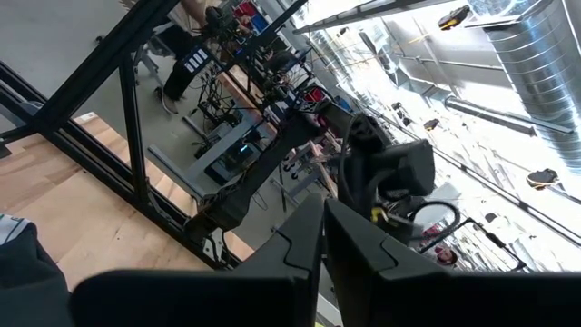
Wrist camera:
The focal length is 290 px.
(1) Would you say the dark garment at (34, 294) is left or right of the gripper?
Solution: left
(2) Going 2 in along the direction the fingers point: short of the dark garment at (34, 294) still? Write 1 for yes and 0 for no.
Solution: 1
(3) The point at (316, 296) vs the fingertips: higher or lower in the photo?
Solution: lower
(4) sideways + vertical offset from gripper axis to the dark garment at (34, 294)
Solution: 9.5 in left, then 5.9 in down
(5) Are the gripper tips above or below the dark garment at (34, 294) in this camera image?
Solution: above
